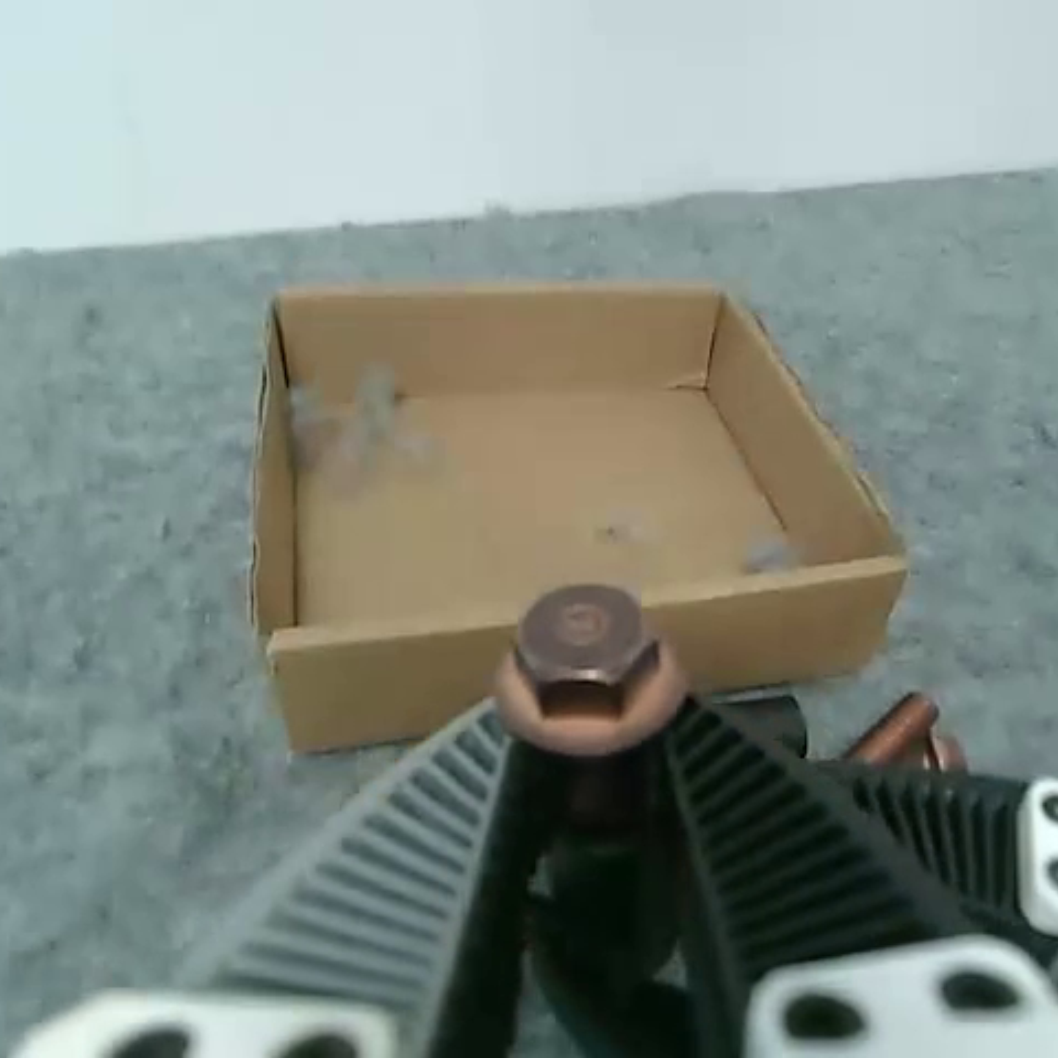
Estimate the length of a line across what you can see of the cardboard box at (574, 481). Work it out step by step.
Physical size ≈ 17.3 cm
Opposite edges: (254, 527), (841, 444)
Size in the image = sqrt((841 - 254)^2 + (527 - 444)^2) = 593 px
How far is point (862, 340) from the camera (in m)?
0.442
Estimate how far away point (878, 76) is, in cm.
55.4
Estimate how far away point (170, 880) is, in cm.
21.5
